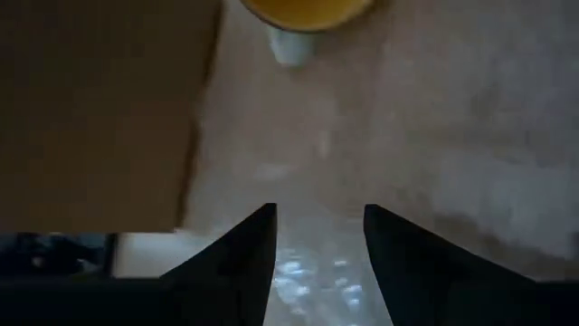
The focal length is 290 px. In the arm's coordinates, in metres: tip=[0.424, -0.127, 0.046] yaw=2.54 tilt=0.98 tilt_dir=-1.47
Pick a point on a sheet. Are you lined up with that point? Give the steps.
Sheet: at (318, 210)
Going straight down, the gripper lands at: (361, 225)
Gap right in the picture ≈ -0.024 m
Gap up in the picture ≈ 0.010 m
Picture right, in the arm's axes = (cos(yaw), sin(yaw)) = (cos(2.54), sin(2.54)) = (-0.824, 0.566)
Picture up, in the arm's axes = (-sin(yaw), cos(yaw)) = (-0.566, -0.824)
Move = gap right × picture right + gap up × picture up = -0.024 × (-0.824, 0.566) + 0.010 × (-0.566, -0.824) = (0.014, -0.022) m
Target = tip + move = (0.424, -0.127) + (0.014, -0.022) = (0.438, -0.149) m
Length of the move = √(0.014² + (-0.022)²) = 0.026 m
Lined up (within 0.02 m)? 0.026 ≥ 0.02, so no
